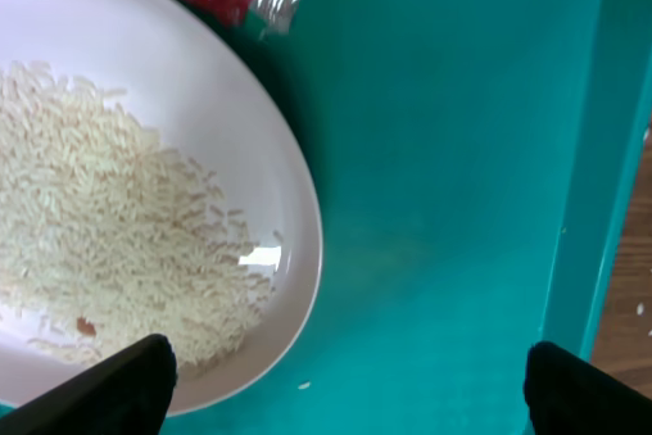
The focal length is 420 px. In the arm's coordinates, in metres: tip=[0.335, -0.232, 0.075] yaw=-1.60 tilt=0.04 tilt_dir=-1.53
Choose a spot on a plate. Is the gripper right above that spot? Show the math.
Plate: pixel (112, 34)
Where the gripper would land: (341, 209)
Gap right in the picture: about -0.071 m
Gap up in the picture: about 0.064 m
Picture right, in the arm's axes = (cos(yaw), sin(yaw)) = (cos(-1.60), sin(-1.60)) = (-0.029, -1.000)
Picture up, in the arm's axes = (-sin(yaw), cos(yaw)) = (1.000, -0.029)
Move = gap right * picture right + gap up * picture up = -0.071 * (-0.029, -1.000) + 0.064 * (1.000, -0.029) = (0.066, 0.069) m
New position = tip + move = (0.335, -0.232) + (0.066, 0.069) = (0.401, -0.163) m
Distance to move = sqrt(0.066^2 + 0.069^2) = 0.095 m
Lined up (within 0.02 m)? 0.095 >= 0.02, so no
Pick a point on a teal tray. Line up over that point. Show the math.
Teal tray: pixel (462, 87)
Where the gripper would land: (341, 209)
Gap right in the picture: about 0.042 m
Gap up in the picture: about 0.047 m
Picture right, in the arm's axes = (cos(yaw), sin(yaw)) = (cos(-1.60), sin(-1.60)) = (-0.029, -1.000)
Picture up, in the arm's axes = (-sin(yaw), cos(yaw)) = (1.000, -0.029)
Move = gap right * picture right + gap up * picture up = 0.042 * (-0.029, -1.000) + 0.047 * (1.000, -0.029) = (0.046, -0.043) m
New position = tip + move = (0.335, -0.232) + (0.046, -0.043) = (0.381, -0.275) m
Distance to move = sqrt(0.046^2 + (-0.043)^2) = 0.063 m
Already lined up (within 0.02 m)? 0.063 >= 0.02, so no
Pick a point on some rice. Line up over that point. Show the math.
Rice: pixel (81, 240)
Where the gripper would land: (341, 209)
Gap right in the picture: about -0.098 m
Gap up in the picture: about -0.007 m
Picture right, in the arm's axes = (cos(yaw), sin(yaw)) = (cos(-1.60), sin(-1.60)) = (-0.029, -1.000)
Picture up, in the arm's axes = (-sin(yaw), cos(yaw)) = (1.000, -0.029)
Move = gap right * picture right + gap up * picture up = -0.098 * (-0.029, -1.000) + (-0.007) * (1.000, -0.029) = (-0.004, 0.098) m
New position = tip + move = (0.335, -0.232) + (-0.004, 0.098) = (0.331, -0.134) m
Distance to move = sqrt((-0.004)^2 + 0.098^2) = 0.098 m
Already lined up (within 0.02 m)? 0.098 >= 0.02, so no
